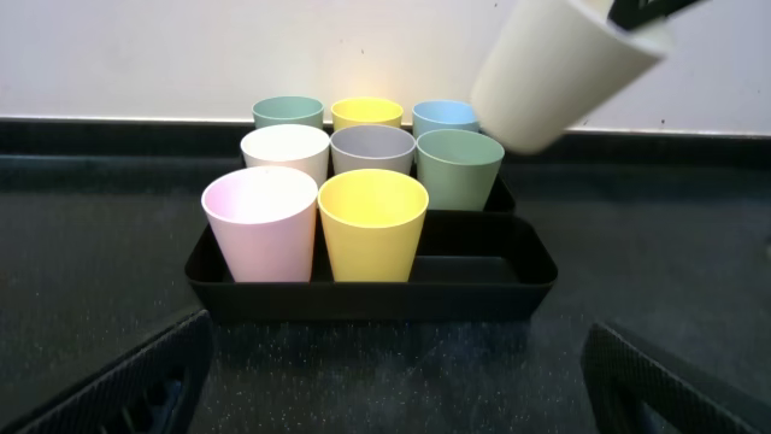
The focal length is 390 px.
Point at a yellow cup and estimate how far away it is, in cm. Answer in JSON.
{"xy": [374, 199], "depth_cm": 29.7}
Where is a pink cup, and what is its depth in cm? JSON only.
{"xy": [258, 203], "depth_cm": 28.6}
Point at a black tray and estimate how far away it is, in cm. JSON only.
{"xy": [470, 253], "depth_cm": 34.2}
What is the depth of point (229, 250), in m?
0.249
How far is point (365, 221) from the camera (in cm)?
30.4
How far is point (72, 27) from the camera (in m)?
0.408
